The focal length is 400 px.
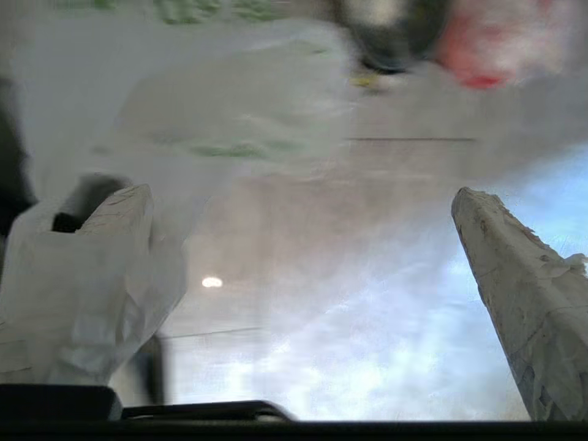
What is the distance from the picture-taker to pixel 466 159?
79.2cm

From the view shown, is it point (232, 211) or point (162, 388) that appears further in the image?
point (162, 388)

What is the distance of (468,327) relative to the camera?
1006mm

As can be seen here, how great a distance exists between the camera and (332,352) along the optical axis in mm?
917

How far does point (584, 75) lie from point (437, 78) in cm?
31.6

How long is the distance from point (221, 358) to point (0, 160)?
549 millimetres

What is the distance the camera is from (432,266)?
886 millimetres

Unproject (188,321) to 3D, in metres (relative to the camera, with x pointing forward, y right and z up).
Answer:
(0.775, -0.211, -0.201)

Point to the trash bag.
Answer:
(222, 110)

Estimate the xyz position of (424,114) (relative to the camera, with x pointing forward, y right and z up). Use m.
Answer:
(0.726, 0.234, 0.191)

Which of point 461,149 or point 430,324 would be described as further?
point 430,324

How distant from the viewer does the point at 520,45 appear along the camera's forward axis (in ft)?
2.029

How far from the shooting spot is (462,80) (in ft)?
2.207

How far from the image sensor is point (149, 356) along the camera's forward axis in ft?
2.572

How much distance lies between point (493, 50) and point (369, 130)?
219 mm

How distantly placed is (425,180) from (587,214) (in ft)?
1.495

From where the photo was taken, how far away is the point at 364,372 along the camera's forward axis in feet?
3.195

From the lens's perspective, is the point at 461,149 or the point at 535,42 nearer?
the point at 535,42
